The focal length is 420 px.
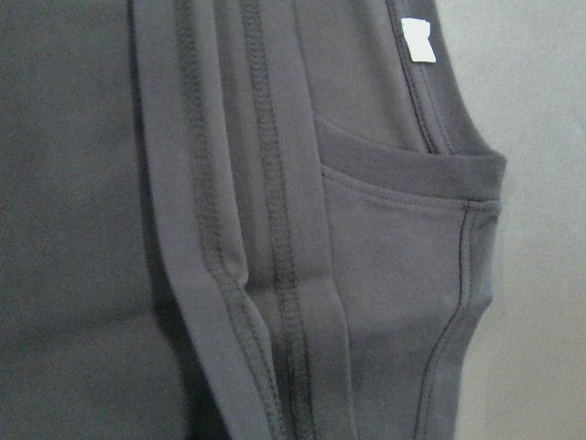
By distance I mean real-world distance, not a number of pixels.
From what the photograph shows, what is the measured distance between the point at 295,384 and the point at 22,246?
102mm

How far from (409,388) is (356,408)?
0.02 metres

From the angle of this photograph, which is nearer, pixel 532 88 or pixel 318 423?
pixel 318 423

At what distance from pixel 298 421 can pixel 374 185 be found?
9.1 cm

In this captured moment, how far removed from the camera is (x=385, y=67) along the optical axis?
0.564 feet

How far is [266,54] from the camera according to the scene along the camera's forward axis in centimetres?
16.2

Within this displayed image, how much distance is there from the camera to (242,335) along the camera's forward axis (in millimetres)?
145

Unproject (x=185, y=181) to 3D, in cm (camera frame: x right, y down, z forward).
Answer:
(-3.8, -1.3, 14.8)

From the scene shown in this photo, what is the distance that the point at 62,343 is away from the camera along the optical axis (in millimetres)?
135

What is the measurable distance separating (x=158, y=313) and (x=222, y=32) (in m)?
0.10

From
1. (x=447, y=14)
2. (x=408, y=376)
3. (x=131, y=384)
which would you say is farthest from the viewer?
(x=447, y=14)

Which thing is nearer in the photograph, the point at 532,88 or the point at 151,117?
the point at 151,117

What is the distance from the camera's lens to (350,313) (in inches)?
6.09

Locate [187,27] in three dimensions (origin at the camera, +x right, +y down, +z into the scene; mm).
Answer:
(-39, -70, 156)

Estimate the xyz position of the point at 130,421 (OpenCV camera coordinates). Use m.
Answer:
(-0.053, 0.066, 0.137)

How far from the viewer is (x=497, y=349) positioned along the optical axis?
6.63 inches

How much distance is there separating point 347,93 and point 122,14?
0.09 metres

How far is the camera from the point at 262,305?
15.1 cm

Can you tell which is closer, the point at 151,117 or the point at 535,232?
the point at 151,117

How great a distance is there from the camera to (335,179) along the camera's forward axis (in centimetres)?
16.2

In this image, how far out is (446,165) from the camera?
0.554ft

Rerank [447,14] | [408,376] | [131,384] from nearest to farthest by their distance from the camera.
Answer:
[131,384] → [408,376] → [447,14]

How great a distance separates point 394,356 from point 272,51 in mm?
124
